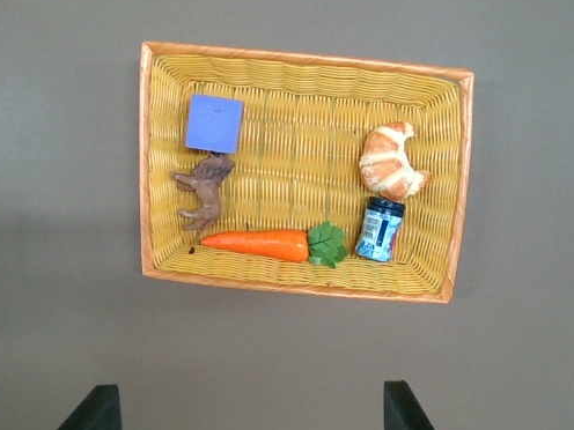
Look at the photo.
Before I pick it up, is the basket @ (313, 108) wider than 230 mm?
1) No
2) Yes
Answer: 2) Yes
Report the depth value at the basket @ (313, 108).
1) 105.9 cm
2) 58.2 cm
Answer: 2) 58.2 cm
